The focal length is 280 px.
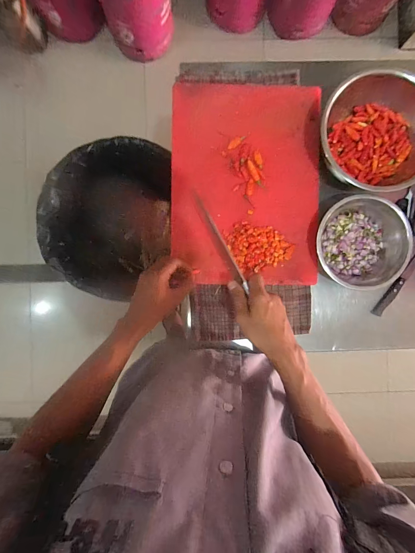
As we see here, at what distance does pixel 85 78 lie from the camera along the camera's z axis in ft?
4.59

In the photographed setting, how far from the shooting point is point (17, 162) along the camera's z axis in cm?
139.9

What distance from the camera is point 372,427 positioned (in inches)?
66.37

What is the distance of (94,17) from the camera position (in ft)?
4.19

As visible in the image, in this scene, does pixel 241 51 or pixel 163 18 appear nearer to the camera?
pixel 163 18

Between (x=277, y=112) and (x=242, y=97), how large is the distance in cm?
7.7

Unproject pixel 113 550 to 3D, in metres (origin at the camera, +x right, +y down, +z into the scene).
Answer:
(-0.059, 0.172, 0.176)

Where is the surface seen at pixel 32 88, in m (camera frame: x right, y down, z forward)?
(-0.844, -0.904, 1.348)

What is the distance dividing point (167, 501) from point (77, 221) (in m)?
0.83

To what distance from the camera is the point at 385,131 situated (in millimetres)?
546

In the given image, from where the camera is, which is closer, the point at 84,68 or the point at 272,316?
the point at 272,316

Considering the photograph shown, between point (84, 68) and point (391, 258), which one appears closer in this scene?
point (391, 258)

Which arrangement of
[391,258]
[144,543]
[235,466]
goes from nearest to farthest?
[144,543] < [235,466] < [391,258]

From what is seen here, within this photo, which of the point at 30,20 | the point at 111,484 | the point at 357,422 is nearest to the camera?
the point at 111,484

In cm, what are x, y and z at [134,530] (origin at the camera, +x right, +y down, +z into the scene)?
(-4.8, 16.7, 18.4)

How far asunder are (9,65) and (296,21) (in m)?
1.33

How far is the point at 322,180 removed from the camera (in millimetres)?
560

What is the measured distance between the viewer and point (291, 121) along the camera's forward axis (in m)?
0.56

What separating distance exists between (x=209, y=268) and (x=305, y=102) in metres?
0.38

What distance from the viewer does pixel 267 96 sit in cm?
56.3

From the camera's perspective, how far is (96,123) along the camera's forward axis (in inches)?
58.66

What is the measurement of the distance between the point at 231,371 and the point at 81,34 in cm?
165.9

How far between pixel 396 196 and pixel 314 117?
0.23m
